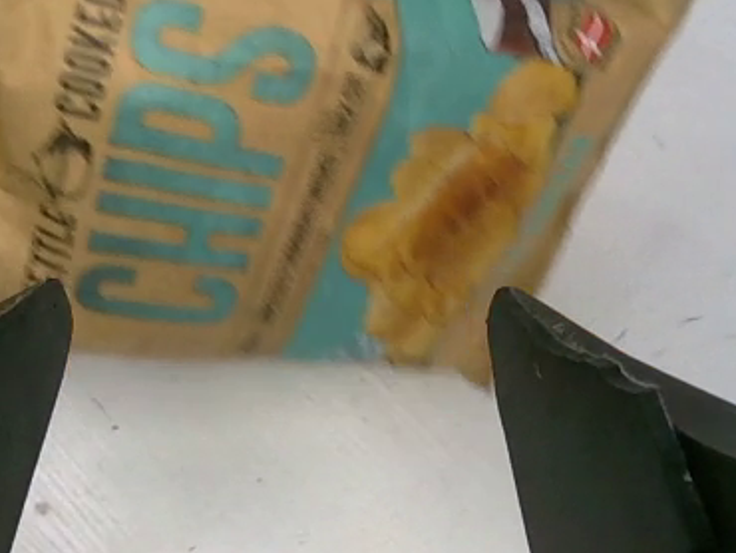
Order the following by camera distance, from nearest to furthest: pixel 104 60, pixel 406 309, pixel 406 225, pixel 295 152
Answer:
pixel 104 60, pixel 295 152, pixel 406 225, pixel 406 309

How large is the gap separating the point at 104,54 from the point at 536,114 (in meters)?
0.138

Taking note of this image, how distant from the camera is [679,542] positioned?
7.9 cm

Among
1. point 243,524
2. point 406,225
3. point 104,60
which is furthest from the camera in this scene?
point 243,524

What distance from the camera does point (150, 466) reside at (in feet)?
1.200

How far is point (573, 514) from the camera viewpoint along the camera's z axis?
0.108 metres

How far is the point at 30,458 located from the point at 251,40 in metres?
0.139

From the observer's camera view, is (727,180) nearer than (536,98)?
No

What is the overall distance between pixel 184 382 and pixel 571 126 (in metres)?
0.215

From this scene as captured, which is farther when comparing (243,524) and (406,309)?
(243,524)

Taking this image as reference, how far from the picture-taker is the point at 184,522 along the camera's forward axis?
367 millimetres

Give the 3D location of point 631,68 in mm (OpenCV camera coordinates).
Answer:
(88, -70, 262)

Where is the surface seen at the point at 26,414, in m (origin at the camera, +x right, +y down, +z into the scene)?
(-0.056, 0.023, 0.126)

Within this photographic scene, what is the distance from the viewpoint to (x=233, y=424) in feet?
1.229

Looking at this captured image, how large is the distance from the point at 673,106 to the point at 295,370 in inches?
9.94

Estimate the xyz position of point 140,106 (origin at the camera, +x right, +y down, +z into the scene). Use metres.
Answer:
(-0.066, -0.049, 0.218)

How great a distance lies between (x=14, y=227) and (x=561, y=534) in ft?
0.596

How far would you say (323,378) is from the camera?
15.16 inches

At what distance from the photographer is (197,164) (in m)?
0.233

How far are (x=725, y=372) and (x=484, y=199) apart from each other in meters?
0.225

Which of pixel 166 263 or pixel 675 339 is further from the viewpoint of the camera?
pixel 675 339

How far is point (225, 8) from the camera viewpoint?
219 millimetres

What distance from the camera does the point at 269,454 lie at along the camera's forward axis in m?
0.377
